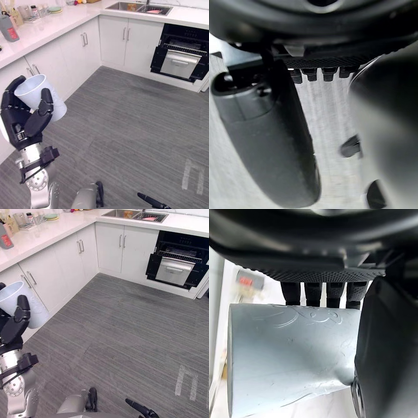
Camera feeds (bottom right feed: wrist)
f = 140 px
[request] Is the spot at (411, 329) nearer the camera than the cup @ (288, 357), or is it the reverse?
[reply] Should be the spot at (411, 329).
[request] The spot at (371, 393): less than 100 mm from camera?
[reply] yes
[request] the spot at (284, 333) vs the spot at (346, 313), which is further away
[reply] The spot at (346, 313) is farther.
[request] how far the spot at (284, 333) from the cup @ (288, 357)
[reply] I'd say 14 mm.
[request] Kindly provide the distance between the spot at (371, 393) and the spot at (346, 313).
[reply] Looks like 60 mm.
